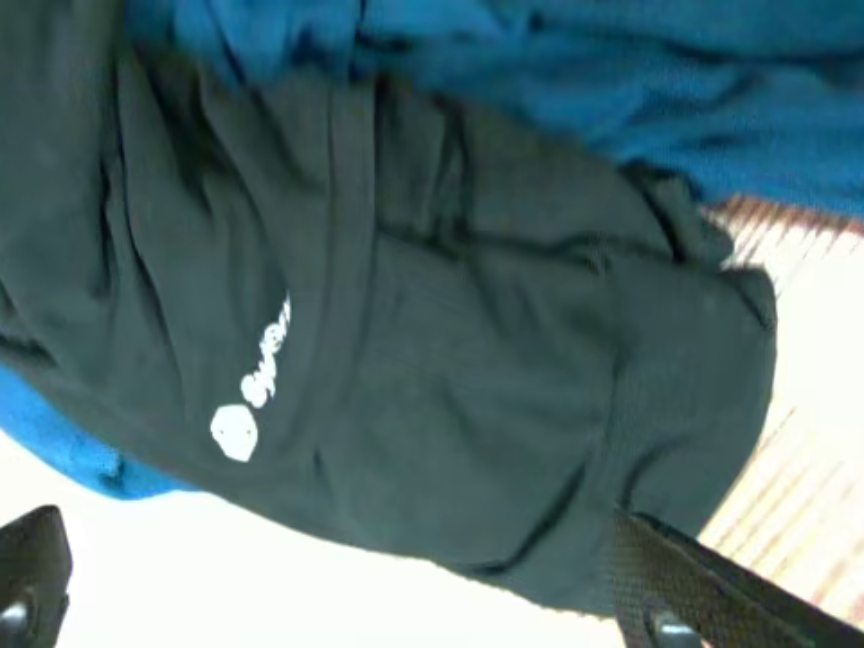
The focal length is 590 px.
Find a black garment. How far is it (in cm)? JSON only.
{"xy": [521, 360], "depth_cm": 19.9}
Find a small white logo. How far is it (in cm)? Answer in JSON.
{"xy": [233, 423], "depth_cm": 20.7}
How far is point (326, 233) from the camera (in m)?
0.18
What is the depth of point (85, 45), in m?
0.20
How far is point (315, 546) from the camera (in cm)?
25.7
